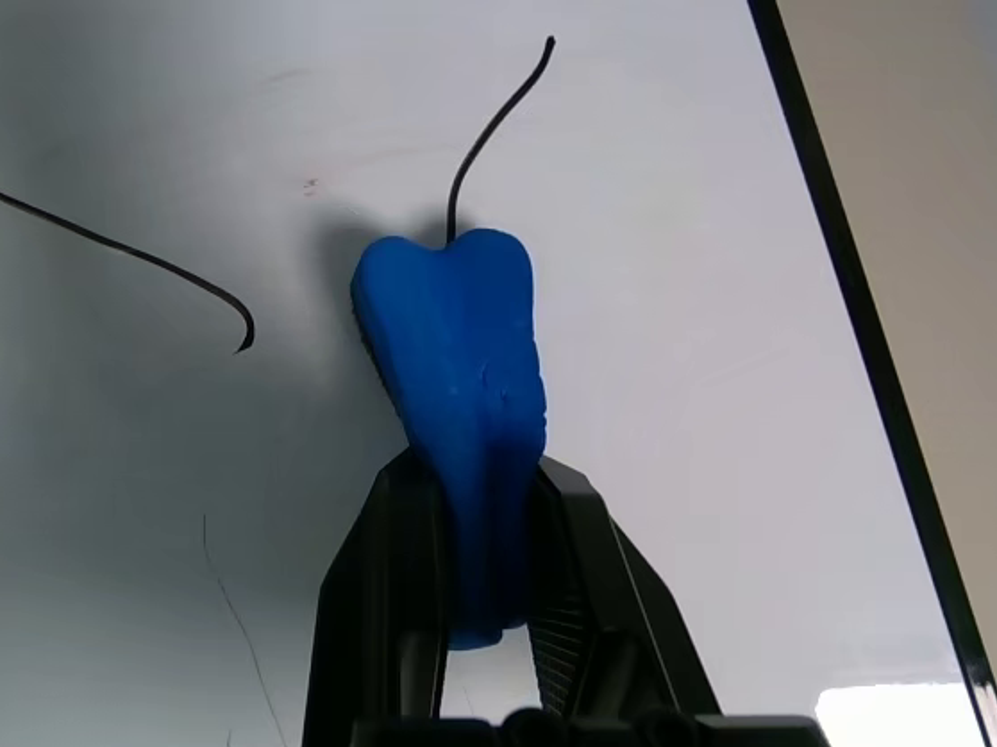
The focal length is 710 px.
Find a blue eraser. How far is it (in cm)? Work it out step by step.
Pixel: (445, 317)
Opposite edges: (438, 251), (479, 646)
Apparent size = sqrt((479 - 438)**2 + (646 - 251)**2) = 397 px
Real size ~ 6.9 cm
Distance from the camera = focal length * real size / apparent size = 710 * 6.9 / 397 = 12.3 cm
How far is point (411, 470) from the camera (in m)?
0.117
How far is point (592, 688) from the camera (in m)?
0.088
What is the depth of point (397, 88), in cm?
17.0
